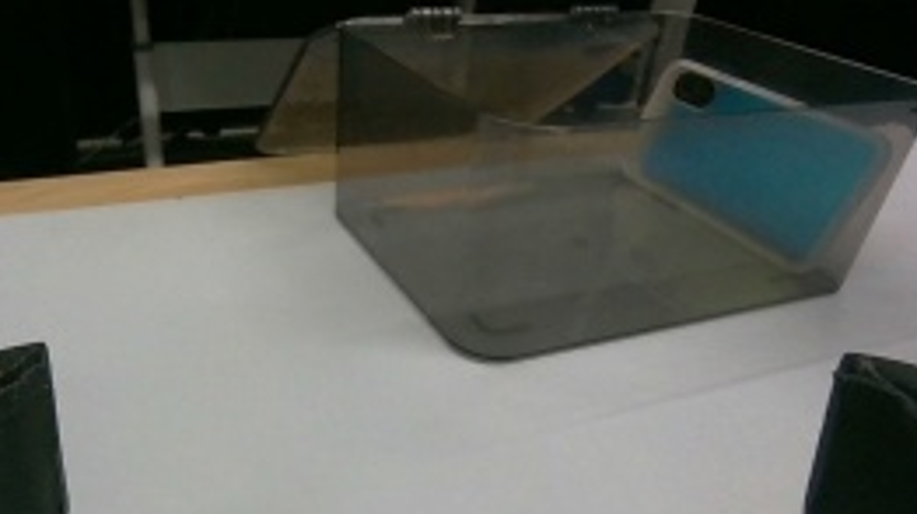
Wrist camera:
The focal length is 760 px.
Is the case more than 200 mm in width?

Yes.

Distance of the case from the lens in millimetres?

The depth is 276 mm.

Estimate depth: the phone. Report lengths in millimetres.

Around 303 mm.

